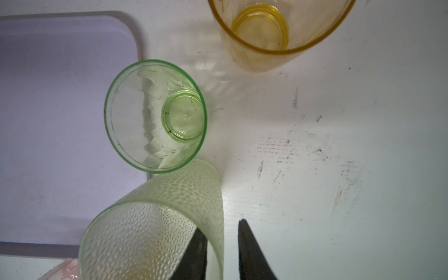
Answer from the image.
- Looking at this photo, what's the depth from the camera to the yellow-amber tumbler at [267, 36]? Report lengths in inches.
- about 6.5 inches
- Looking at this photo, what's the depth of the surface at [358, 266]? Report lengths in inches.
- about 7.7 inches
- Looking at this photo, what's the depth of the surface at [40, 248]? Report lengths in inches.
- about 8.4 inches
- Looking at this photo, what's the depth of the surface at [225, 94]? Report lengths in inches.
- about 7.0 inches
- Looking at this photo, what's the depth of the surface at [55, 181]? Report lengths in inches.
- about 7.9 inches
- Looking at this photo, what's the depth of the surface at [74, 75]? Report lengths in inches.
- about 7.1 inches
